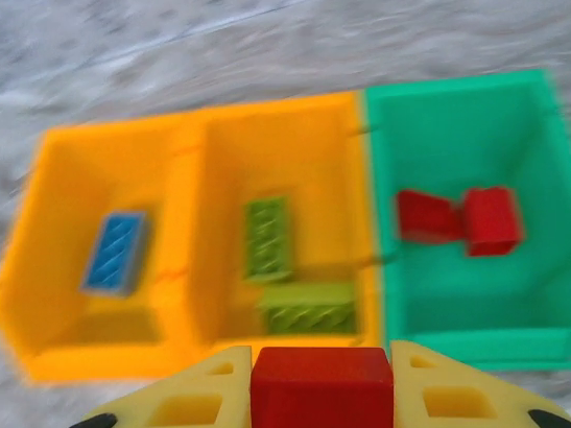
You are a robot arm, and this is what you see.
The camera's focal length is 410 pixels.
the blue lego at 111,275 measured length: 6.5 centimeters
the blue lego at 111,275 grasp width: 3.7 centimeters
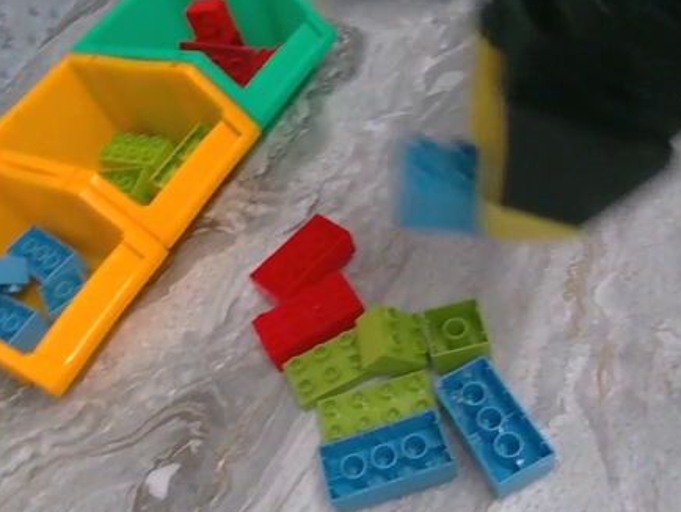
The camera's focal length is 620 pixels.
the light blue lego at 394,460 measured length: 6.3 centimeters
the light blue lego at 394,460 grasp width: 3.5 centimeters
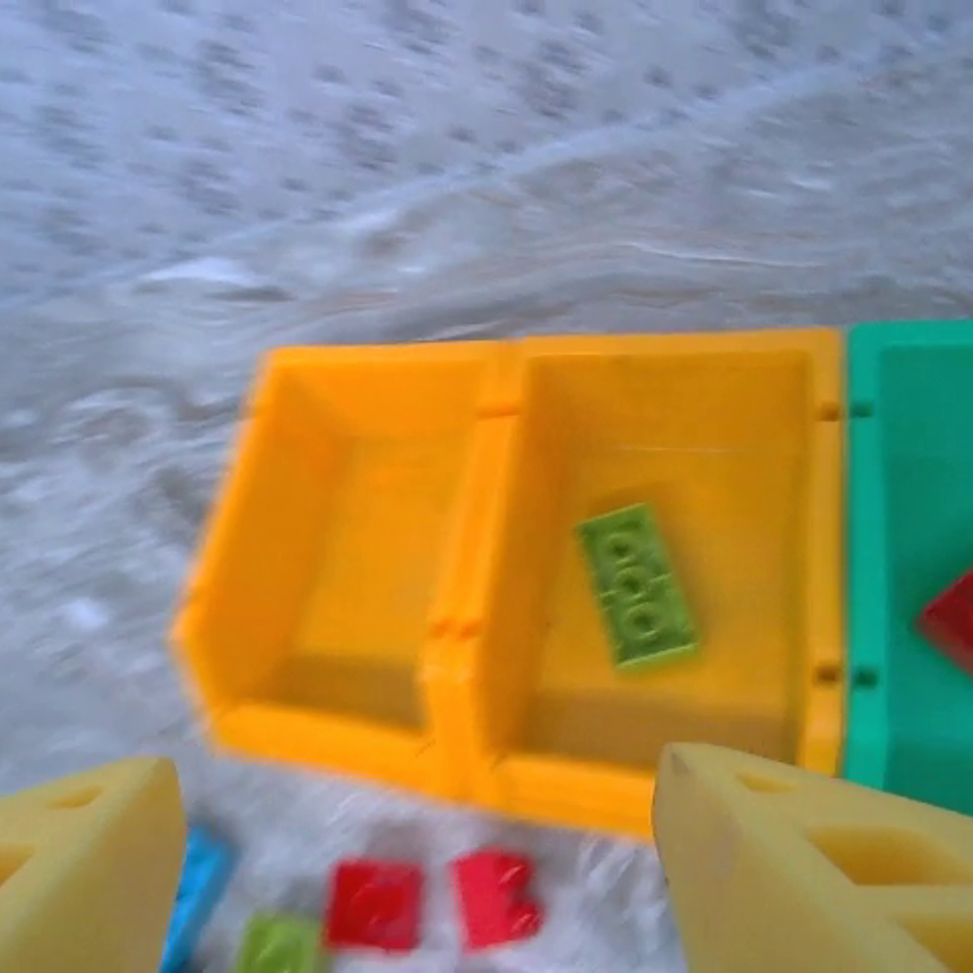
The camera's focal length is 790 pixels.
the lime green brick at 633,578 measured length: 6.5 centimeters
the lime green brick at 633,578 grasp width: 3.2 centimeters
